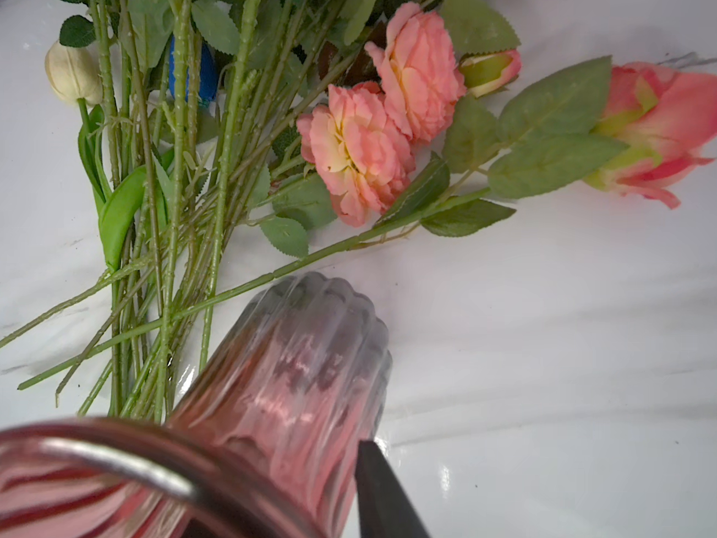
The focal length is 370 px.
What distance is the point at (x=63, y=413) from the camera at? Roughly is fine.
Answer: roughly 28 centimetres
What distance is the point at (x=439, y=309) from the camera at? Roughly is fine.
Answer: roughly 26 centimetres
What distance is the point at (x=156, y=94) from the camera at? Roughly is fine.
Answer: roughly 24 centimetres
